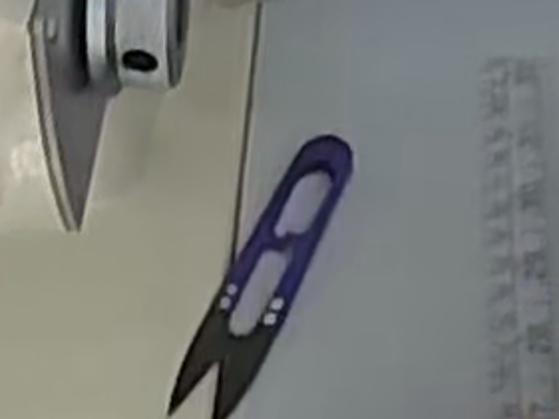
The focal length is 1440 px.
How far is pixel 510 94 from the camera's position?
475mm

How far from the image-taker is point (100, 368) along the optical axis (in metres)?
0.408

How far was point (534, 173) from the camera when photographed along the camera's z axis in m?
0.454

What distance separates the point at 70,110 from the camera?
31.0cm

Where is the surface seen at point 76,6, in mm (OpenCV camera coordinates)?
(-42, -42, 299)

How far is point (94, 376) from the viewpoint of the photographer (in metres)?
0.406

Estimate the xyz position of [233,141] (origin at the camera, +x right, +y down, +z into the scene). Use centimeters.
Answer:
(-1.5, -2.3, 48.0)

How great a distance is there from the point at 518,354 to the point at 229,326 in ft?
0.273

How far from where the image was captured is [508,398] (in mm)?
409

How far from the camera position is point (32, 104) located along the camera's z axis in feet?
0.897

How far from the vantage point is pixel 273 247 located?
433 millimetres

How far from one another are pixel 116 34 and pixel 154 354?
0.450ft

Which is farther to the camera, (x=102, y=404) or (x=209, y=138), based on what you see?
(x=209, y=138)

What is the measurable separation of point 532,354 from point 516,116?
0.292 ft

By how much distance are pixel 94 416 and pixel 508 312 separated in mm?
124

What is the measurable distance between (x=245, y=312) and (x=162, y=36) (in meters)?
0.139

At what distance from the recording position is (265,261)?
0.431 metres

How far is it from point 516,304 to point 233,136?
11.5 centimetres

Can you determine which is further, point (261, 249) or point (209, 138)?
point (209, 138)

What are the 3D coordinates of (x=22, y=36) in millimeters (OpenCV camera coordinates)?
(-47, -32, 264)
